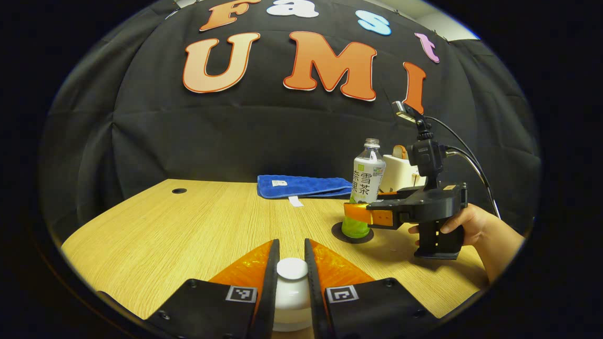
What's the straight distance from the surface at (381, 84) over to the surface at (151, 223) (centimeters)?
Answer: 88.9 cm.
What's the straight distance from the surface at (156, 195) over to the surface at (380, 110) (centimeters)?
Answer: 88.8 cm.
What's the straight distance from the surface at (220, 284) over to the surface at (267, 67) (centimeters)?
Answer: 66.9 cm.
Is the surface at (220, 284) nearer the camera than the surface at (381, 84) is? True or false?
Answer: True.
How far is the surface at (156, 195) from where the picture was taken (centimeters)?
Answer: 40.0 cm.
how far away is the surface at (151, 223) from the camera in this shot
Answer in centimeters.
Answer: 25.2 cm.
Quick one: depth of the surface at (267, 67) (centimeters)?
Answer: 50.1 cm.
